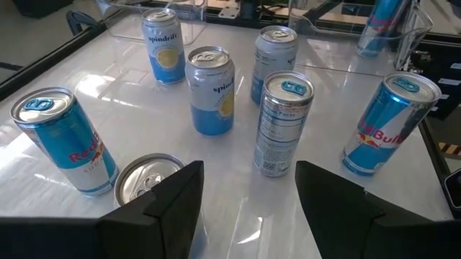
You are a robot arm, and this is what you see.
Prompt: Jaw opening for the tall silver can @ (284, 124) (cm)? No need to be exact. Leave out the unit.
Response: 5

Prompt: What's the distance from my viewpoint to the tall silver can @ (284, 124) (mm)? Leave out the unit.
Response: 246

